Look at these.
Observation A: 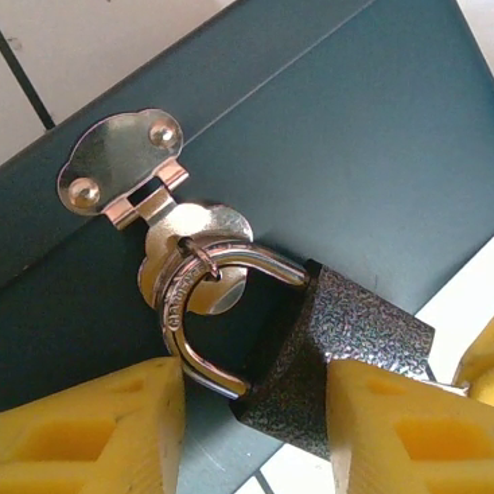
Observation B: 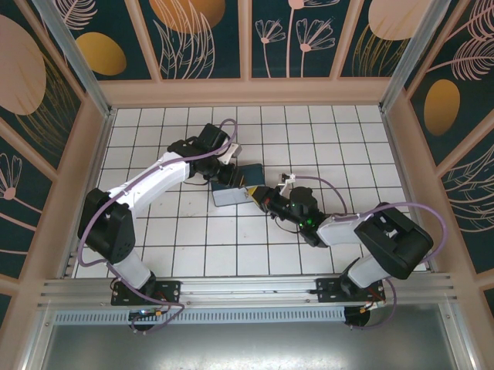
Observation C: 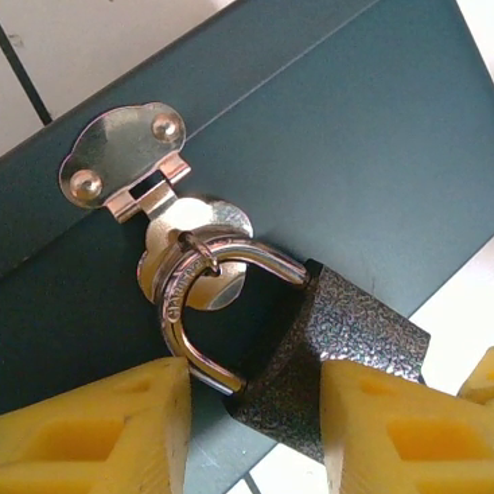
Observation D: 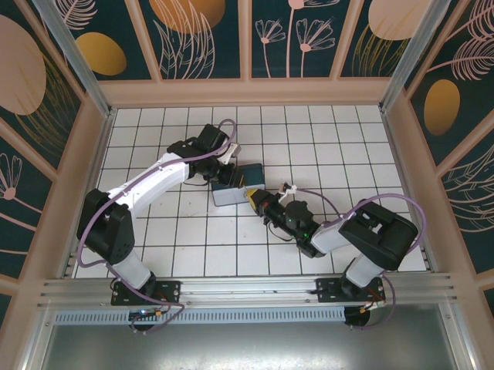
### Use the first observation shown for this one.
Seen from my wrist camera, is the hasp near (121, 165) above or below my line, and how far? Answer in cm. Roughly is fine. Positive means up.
4

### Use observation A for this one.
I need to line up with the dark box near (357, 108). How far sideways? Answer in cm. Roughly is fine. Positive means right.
2

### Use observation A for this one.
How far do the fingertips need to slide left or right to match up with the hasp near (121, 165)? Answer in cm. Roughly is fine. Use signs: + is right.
-2

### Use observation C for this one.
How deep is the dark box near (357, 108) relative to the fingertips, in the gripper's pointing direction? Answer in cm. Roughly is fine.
3

